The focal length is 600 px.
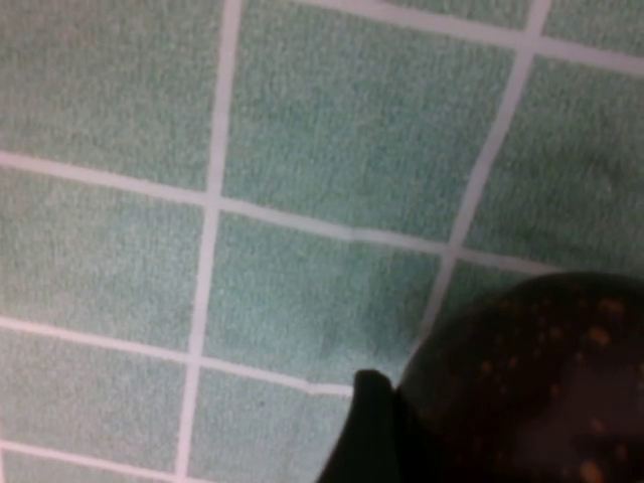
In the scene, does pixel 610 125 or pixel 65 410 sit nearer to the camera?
pixel 610 125

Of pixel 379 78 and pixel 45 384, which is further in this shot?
pixel 45 384

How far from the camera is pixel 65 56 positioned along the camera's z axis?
0.307ft

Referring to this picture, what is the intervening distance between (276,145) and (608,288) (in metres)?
0.055

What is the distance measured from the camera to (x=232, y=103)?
0.096m

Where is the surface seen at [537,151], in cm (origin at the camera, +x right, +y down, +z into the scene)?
(3.6, -1.6, 9.8)

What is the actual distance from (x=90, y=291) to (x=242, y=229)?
3.3cm

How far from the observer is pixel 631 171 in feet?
0.323

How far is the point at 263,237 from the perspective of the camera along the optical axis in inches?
4.25

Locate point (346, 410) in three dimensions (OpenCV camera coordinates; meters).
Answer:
(0.007, 0.034, 0.129)

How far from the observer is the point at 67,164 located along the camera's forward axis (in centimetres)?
10.3

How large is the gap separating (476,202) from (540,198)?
1.0cm

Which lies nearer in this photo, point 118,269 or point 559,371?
point 559,371

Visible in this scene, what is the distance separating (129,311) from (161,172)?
0.031 meters

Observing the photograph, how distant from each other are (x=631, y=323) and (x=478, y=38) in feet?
0.150

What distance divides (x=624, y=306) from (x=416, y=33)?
49 millimetres

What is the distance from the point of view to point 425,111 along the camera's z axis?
0.095m

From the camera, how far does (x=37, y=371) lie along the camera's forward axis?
0.127 meters

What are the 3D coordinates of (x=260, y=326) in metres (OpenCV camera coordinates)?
(-0.010, 0.015, 0.118)

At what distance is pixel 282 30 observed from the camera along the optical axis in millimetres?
90

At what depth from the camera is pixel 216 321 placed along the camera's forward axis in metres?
0.118
